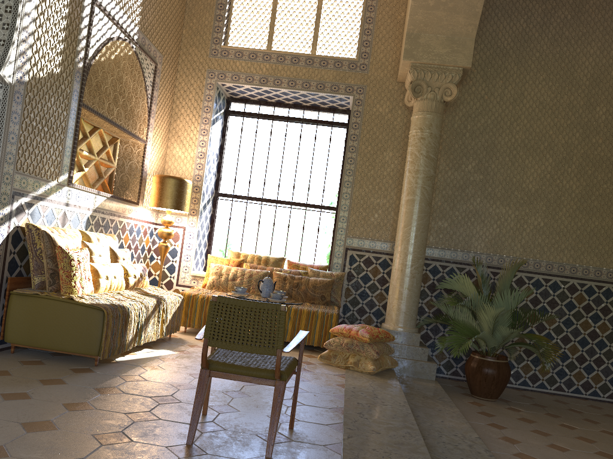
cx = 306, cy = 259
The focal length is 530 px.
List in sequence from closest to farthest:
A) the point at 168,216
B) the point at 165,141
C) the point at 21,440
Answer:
1. the point at 21,440
2. the point at 168,216
3. the point at 165,141

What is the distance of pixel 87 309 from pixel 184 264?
184 inches

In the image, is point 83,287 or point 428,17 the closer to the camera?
point 83,287

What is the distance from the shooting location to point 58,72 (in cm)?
686

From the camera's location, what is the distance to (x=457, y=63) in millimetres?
9369

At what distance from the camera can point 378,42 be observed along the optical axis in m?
10.6

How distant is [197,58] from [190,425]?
869 centimetres

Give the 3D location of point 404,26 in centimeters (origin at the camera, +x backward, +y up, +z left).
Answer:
(-1022, 449, -190)

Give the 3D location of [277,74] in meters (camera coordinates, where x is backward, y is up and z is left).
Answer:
(-10.75, 3.75, 0.59)

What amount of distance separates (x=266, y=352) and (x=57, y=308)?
3311 millimetres

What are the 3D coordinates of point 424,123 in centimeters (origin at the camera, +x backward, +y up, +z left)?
(-959, 246, -214)

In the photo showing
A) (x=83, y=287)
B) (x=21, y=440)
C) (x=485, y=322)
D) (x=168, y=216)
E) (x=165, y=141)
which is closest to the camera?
(x=21, y=440)

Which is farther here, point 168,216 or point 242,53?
point 242,53

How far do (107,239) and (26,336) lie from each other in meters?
2.35

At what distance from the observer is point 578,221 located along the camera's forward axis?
10.2m

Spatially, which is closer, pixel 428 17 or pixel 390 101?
pixel 428 17

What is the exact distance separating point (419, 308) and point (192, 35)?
7237 mm

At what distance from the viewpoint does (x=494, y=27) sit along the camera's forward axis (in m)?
10.4

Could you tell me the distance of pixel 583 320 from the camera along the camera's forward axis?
1020 cm

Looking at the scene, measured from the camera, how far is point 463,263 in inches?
409

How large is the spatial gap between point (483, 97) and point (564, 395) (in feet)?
19.7

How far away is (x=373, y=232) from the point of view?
34.6ft

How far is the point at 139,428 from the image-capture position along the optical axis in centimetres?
442
